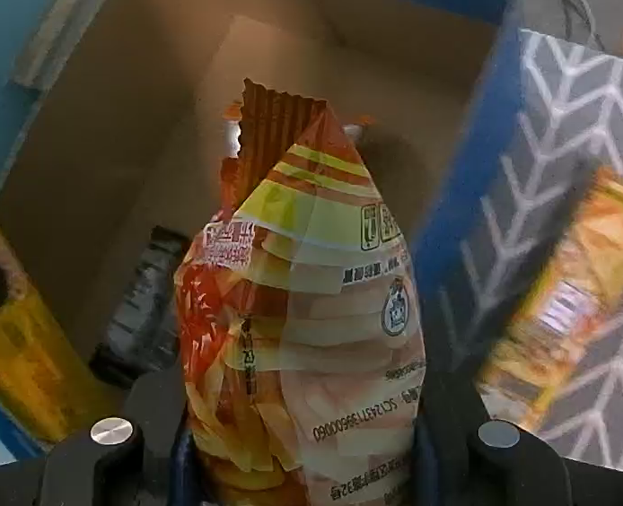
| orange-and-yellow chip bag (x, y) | (308, 329) |
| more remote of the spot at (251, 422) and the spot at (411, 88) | the spot at (411, 88) |
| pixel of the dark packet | (146, 293) |
